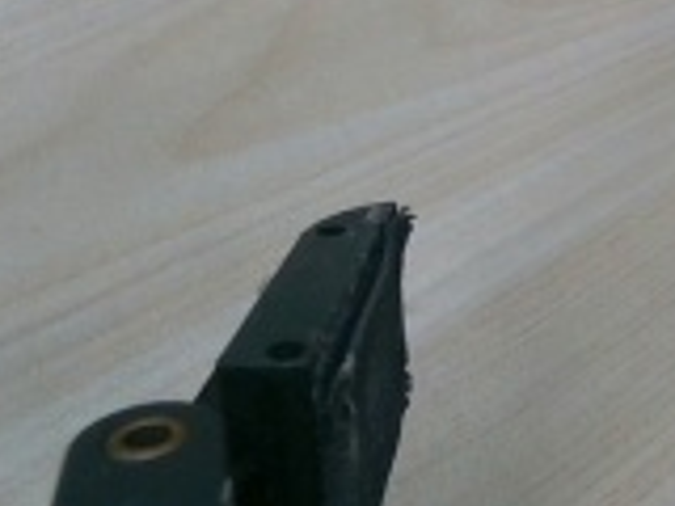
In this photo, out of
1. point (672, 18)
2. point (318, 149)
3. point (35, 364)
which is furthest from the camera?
point (672, 18)

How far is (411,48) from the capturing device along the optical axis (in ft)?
0.615

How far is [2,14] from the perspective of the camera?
180 mm

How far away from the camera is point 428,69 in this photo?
0.185 m

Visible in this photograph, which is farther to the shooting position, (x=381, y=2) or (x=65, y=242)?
(x=381, y=2)

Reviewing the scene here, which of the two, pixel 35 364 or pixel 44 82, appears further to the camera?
pixel 44 82

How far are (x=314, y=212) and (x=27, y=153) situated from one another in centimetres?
4.8

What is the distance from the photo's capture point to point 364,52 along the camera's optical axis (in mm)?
185

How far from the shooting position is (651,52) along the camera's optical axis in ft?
0.638

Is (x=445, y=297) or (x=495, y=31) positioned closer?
(x=445, y=297)

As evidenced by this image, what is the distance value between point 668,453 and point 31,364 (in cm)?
10.2

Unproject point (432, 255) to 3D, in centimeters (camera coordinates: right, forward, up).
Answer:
(1.7, 16.5, 0.0)

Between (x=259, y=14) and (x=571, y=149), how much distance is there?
0.068m

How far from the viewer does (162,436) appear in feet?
0.236

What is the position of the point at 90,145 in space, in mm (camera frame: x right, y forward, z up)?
(-41, 169, 19)

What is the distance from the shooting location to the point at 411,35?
0.189m

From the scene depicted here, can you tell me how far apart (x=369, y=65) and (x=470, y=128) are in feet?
0.079

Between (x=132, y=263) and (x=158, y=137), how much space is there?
0.025 m

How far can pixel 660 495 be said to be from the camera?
0.148 m

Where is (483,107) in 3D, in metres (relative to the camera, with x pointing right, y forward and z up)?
(0.029, 0.182, 0.029)

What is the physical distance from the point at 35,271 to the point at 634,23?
13.2cm

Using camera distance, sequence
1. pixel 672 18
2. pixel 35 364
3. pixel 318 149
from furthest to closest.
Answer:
1. pixel 672 18
2. pixel 318 149
3. pixel 35 364

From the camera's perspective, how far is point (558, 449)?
150 millimetres
